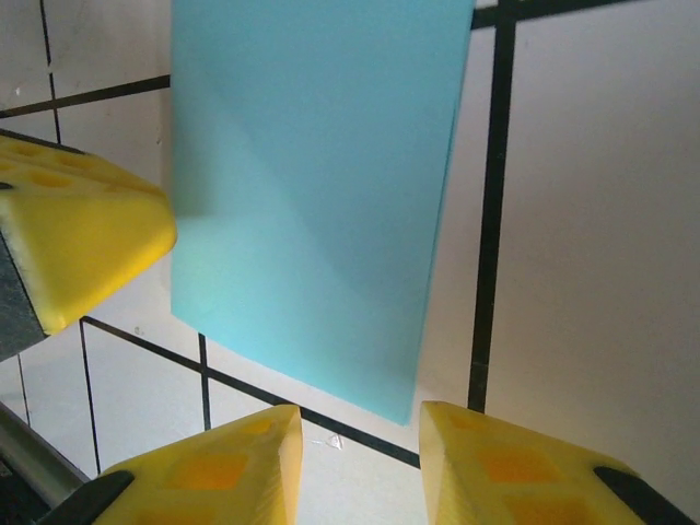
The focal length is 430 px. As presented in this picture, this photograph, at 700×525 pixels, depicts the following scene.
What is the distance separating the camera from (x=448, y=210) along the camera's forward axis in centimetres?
9.3

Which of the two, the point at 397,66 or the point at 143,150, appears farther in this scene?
the point at 143,150

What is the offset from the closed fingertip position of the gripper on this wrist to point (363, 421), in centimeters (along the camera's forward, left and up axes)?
(2.4, -0.2, -0.7)

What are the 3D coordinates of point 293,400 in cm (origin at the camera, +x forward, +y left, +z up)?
(13.2, 1.7, -4.1)

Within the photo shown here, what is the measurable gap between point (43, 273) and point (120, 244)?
1.8cm

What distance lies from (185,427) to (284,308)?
0.082m

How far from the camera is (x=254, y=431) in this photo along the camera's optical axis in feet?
0.255

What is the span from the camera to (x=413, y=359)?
0.104 metres

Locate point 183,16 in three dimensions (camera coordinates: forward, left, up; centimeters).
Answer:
(13.3, 5.2, 7.8)

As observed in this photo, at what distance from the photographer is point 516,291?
0.087 metres

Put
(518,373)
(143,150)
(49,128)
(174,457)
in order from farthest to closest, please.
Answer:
1. (49,128)
2. (143,150)
3. (518,373)
4. (174,457)

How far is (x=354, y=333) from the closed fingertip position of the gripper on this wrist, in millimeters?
27

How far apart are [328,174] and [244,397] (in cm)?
8.2

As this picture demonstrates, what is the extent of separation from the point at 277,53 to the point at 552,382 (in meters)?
0.103

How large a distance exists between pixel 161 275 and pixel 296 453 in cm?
10.2

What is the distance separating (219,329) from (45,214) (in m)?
0.068

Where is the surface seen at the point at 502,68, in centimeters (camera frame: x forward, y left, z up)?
(8.2, -2.9, 3.8)

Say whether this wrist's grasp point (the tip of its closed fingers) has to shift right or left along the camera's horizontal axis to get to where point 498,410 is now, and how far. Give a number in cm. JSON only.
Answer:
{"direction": "right", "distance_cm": 3.0}

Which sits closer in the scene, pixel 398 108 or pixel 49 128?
pixel 398 108

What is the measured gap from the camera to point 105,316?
19.7cm

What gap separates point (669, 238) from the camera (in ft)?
0.234

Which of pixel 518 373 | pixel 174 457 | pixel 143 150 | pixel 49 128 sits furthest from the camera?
pixel 49 128

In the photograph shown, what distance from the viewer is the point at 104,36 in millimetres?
160

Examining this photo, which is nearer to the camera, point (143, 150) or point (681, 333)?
point (681, 333)

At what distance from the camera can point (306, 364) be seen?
0.126m

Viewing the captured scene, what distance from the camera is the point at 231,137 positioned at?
128mm

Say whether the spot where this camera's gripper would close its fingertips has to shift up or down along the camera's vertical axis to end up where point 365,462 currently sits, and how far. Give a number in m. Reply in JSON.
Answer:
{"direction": "down", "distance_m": 0.019}
